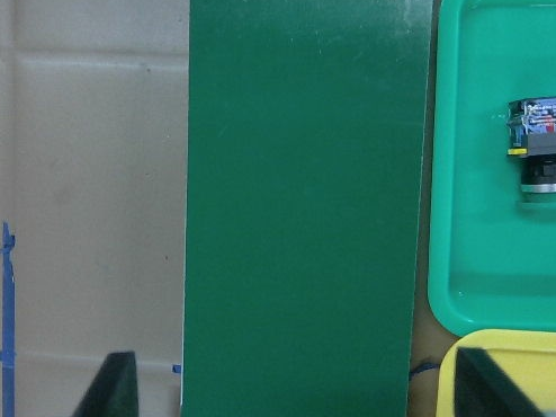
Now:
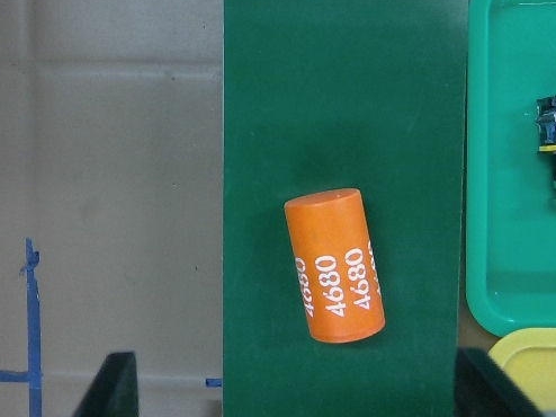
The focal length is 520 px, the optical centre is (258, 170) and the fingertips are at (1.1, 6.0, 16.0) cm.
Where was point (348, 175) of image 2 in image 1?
[309, 174]
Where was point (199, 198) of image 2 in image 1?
[172, 191]
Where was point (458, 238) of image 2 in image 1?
[415, 240]
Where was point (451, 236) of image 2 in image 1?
[408, 236]
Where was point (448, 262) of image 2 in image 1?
[404, 261]
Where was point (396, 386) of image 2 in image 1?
[351, 380]
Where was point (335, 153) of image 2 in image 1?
[297, 153]
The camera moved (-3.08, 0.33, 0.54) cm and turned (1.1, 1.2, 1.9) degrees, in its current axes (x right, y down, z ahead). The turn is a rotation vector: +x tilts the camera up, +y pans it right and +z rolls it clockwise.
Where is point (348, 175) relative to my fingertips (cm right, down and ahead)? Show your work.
Same point in image 1: (309, 174)
Lens distortion: small
Corrected for the turn = (309, 174) rotated by (-1.1, -1.2, -1.9) degrees = (298, 182)
Shift in x = 298 - 348 = -50 px
Pixels from centre = 298 - 258 = 40 px
Depth = (focal length * move right - pixels from centre * move ahead) / shift = (520 * (-3.08) - 40 * 0.54) / (-50) = (-1601.6 - 21.6) / (-50) = -1623.2 / (-50) = 32.5 cm
Right of the camera = (x - centre x) * depth / focal length = (348 - 258) * 32.5 / 520 = 5.6 cm
Down from the camera = (y - centre y) * depth / focal length = (175 - 170) * 32.5 / 520 = 0.3 cm
Offset = (right, down, depth) - fingertips = (5.6, 0.3, 32.5) - (1.1, 6.0, 16.0) = (4.5, -5.7, 16.5) cm
Would the fingertips close on that exact spot? no
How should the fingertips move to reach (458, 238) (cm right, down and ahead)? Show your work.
Same point in image 1: (415, 240)
Lens distortion: small
Corrected for the turn = (415, 240) rotated by (-1.1, -1.2, -1.9) degrees = (406, 245)
Shift in x = 406 - 458 = -52 px
Pixels from centre = 406 - 258 = 148 px
Depth = (focal length * move right - pixels from centre * move ahead) / shift = (520 * (-3.08) - 148 * 0.54) / (-52) = (-1601.6 - 79.92) / (-52) = -1681.52 / (-52) = 32.3 cm
Right of the camera = (x - centre x) * depth / focal length = (458 - 258) * 32.3 / 520 = 12.4 cm
Down from the camera = (y - centre y) * depth / focal length = (238 - 170) * 32.3 / 520 = 4.2 cm
Offset = (right, down, depth) - fingertips = (12.4, 4.2, 32.3) - (1.1, 6.0, 16.0) = (11.3, -1.8, 16.3) cm
Would the fingertips close on that exact spot? no
